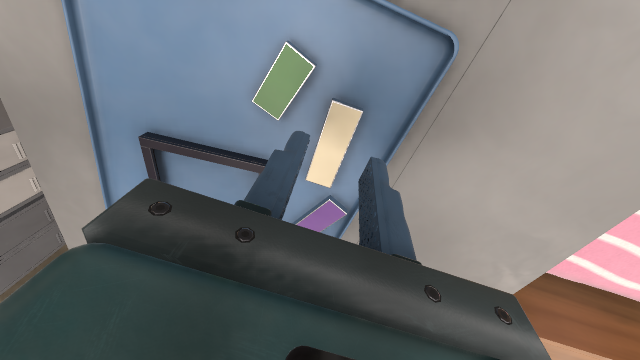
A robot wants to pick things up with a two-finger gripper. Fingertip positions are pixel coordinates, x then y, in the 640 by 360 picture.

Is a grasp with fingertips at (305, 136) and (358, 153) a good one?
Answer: Yes

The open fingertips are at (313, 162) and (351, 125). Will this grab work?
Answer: No

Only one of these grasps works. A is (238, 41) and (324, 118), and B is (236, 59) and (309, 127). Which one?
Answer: B

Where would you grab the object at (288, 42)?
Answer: [[256, 60], [309, 102]]

